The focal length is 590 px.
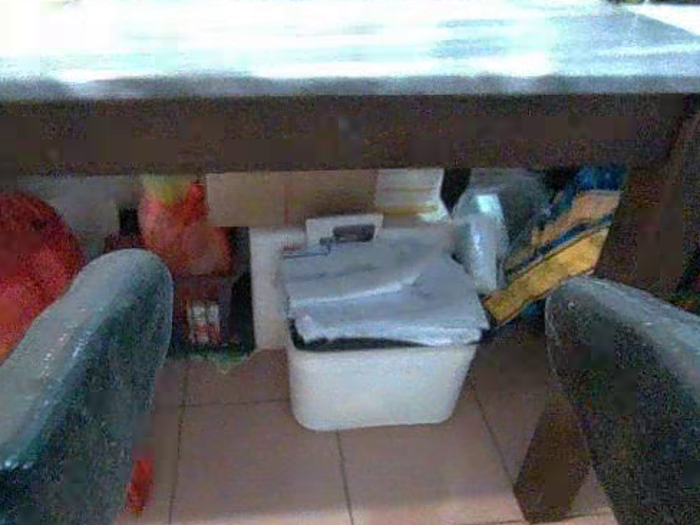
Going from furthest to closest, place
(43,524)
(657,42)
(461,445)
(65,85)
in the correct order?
1. (461,445)
2. (657,42)
3. (65,85)
4. (43,524)

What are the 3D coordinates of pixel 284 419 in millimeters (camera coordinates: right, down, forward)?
(-118, 283, 1056)

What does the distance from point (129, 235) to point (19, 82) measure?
0.71 m

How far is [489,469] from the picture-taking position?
999 mm

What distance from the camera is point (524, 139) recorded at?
513 millimetres

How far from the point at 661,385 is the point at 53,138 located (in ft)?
1.60

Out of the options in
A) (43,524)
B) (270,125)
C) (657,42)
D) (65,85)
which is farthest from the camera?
(657,42)

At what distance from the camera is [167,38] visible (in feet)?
1.64

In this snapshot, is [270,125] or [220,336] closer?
[270,125]

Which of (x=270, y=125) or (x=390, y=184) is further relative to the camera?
(x=390, y=184)

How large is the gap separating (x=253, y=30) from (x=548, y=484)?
0.75 metres

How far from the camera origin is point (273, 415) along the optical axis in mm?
1060

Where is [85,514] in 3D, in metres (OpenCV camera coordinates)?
(-0.031, 0.030, 0.068)

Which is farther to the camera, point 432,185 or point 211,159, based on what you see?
point 432,185

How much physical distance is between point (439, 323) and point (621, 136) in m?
0.45

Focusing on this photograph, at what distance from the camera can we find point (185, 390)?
3.593ft

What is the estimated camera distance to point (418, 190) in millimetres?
1108

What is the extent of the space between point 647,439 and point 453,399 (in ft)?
3.25

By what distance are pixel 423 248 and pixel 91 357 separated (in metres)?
0.99

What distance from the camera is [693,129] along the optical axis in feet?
1.75

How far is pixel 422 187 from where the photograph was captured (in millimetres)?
1106

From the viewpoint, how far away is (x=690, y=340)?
7.6 centimetres

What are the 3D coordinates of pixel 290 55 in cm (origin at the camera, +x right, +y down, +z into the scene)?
(-4.7, -16.6, 46.2)
